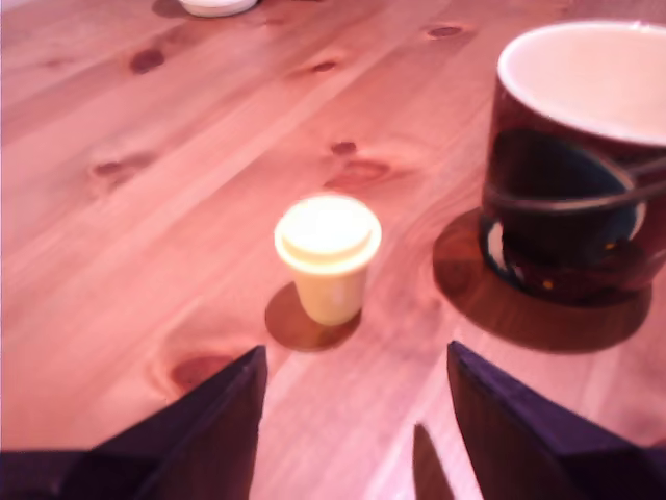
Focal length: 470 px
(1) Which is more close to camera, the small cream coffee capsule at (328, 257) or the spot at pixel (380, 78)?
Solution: the small cream coffee capsule at (328, 257)
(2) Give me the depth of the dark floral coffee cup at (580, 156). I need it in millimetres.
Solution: ~135 mm
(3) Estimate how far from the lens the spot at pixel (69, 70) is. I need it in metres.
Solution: ~0.352 m
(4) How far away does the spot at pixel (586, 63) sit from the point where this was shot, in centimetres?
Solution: ~18.1 cm
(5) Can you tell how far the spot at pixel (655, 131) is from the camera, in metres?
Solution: ~0.179 m
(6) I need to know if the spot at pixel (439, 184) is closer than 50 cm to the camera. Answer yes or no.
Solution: yes
